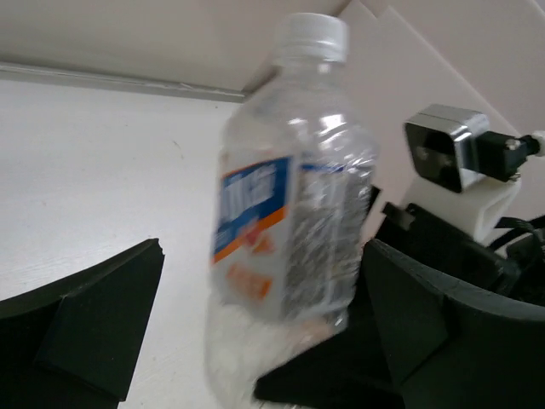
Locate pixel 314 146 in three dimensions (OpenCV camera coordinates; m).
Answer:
(0.015, -0.025, 0.130)

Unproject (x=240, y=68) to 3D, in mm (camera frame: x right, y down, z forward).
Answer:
(-82, -337, 797)

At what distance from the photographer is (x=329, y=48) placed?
141 millimetres

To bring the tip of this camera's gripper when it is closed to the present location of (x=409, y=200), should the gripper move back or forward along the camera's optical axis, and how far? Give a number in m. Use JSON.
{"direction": "forward", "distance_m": 0.068}

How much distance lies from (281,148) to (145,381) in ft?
1.337

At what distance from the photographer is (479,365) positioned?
6.5cm

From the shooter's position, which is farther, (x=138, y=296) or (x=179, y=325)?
(x=179, y=325)

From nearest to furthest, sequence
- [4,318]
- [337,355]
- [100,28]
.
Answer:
[4,318] < [337,355] < [100,28]

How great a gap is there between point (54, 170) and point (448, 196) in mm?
500

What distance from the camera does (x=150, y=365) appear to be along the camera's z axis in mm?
427

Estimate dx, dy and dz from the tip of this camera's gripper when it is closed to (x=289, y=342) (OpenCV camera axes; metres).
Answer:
(0.012, 0.046, 0.006)

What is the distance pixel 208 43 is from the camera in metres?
0.680

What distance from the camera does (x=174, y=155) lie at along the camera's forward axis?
619 millimetres

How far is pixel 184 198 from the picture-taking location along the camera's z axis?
23.09 inches

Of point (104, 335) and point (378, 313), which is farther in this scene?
point (378, 313)

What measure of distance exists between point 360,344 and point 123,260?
10.5 centimetres

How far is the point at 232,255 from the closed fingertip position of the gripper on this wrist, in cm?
1.6

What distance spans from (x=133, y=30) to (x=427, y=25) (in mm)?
567

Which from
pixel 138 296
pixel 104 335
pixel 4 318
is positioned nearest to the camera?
pixel 4 318

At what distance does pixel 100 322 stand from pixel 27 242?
399mm

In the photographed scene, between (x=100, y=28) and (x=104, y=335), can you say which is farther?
(x=100, y=28)

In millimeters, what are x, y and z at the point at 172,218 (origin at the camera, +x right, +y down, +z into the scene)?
(-170, 15, 552)

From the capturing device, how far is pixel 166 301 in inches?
18.93

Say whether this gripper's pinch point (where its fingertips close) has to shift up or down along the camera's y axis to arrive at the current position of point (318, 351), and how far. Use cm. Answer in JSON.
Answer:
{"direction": "down", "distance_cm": 4.8}

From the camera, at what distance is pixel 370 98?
2.445ft

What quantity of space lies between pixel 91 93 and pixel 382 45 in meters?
0.591

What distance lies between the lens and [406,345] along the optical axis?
0.334 feet
